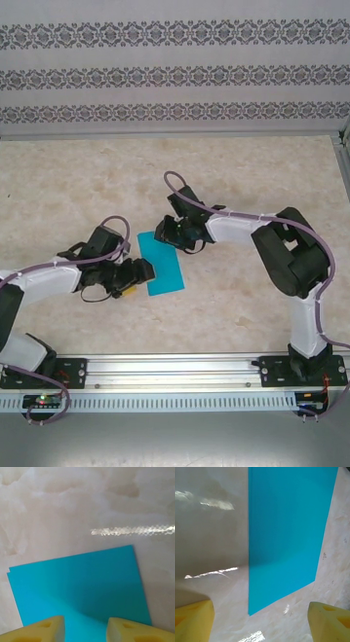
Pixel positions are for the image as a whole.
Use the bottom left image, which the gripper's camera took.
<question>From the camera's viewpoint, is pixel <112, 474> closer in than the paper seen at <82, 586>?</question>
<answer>Yes</answer>
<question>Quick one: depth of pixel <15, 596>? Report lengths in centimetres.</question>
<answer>About 13.2 cm</answer>
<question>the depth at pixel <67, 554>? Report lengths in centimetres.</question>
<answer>About 9.8 cm</answer>
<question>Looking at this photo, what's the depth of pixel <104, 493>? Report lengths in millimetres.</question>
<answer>About 79 mm</answer>
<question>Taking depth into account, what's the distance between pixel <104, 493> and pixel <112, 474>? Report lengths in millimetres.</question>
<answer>About 8 mm</answer>
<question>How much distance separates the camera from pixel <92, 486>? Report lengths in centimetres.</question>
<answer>About 8.2 cm</answer>
